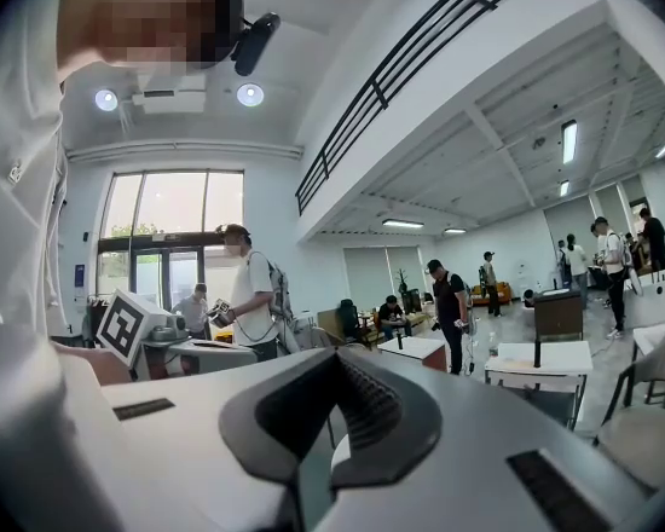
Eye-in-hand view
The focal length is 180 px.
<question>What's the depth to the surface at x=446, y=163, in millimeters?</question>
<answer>2096 mm.</answer>
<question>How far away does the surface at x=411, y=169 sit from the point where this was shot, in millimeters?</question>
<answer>2245 mm.</answer>
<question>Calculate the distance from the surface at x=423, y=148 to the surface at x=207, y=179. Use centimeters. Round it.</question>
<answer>472 cm.</answer>
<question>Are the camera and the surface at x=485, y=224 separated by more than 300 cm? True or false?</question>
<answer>True.</answer>
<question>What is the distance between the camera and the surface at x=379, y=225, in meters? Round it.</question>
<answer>4.52 m.</answer>
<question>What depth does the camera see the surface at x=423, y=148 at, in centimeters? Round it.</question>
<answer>180 cm.</answer>
